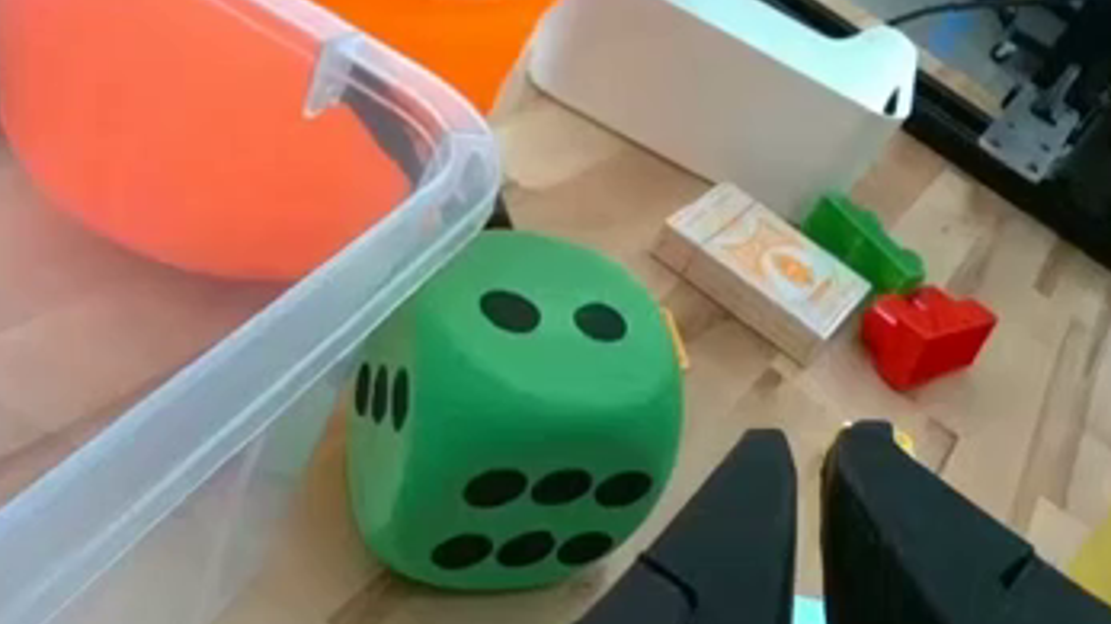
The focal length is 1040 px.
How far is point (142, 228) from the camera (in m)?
0.326
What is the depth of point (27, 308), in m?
0.317
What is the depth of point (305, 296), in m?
0.160
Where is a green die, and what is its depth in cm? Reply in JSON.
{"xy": [517, 401], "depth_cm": 26.5}
